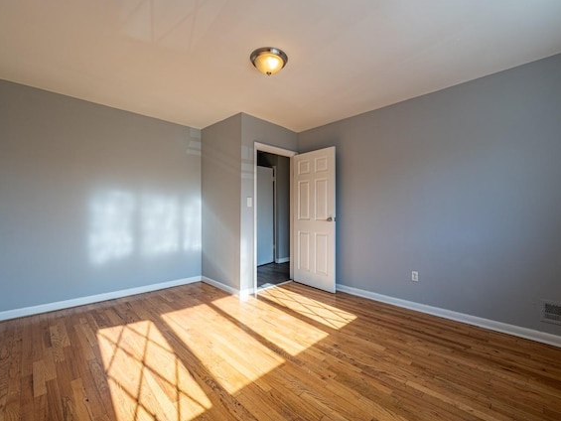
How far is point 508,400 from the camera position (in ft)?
5.21

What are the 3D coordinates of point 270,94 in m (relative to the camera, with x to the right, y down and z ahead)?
(-0.11, -1.35, 3.01)

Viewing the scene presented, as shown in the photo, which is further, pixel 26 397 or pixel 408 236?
pixel 408 236

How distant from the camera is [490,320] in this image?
251 cm

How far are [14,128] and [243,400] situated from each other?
11.7 feet

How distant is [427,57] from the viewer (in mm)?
2256

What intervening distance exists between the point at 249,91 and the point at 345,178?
1748 mm

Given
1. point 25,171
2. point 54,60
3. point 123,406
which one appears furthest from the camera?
point 25,171

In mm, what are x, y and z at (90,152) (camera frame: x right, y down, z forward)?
(-2375, -729, 3287)

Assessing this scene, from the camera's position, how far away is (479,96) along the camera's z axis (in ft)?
8.48

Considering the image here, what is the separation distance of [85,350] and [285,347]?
66.5 inches

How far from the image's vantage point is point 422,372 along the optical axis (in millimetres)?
1865

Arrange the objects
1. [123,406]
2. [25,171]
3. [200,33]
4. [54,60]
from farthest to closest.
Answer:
1. [25,171]
2. [54,60]
3. [200,33]
4. [123,406]

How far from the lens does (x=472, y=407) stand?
5.03ft

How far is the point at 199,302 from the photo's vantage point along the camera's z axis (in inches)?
131

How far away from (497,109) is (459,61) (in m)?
0.65

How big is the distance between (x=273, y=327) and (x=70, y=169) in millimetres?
3019

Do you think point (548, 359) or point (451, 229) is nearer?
point (548, 359)

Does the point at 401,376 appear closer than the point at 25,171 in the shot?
Yes

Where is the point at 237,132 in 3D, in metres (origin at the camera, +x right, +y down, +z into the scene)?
(-0.59, -1.09, 3.61)

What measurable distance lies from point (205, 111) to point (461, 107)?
309 centimetres

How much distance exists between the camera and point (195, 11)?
1.78 m

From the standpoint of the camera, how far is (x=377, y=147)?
336cm
